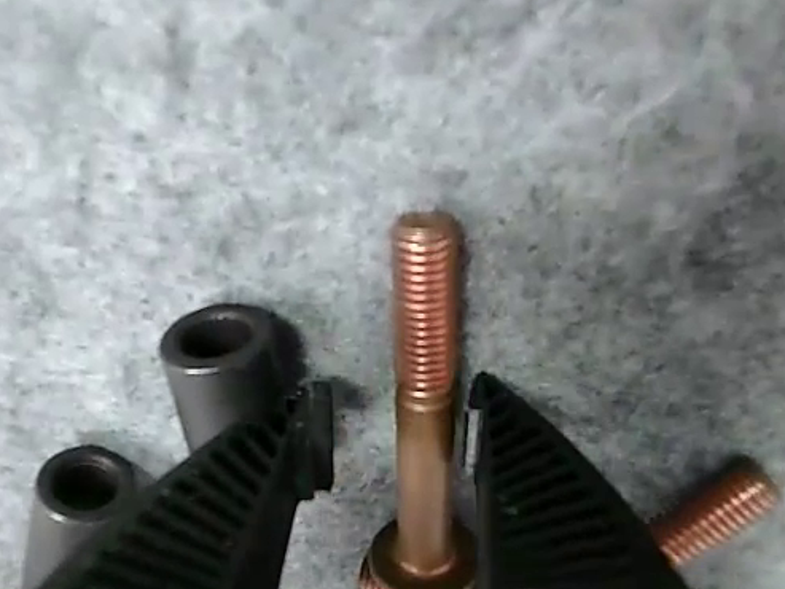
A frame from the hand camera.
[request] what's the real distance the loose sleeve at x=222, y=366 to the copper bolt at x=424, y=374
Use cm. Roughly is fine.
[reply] It comes to 3 centimetres.
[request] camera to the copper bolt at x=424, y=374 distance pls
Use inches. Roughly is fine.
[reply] 5 inches, roughly.
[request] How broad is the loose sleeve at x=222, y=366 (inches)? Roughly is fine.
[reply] Something like 1 inch.
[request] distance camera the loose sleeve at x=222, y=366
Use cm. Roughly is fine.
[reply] About 11 centimetres.
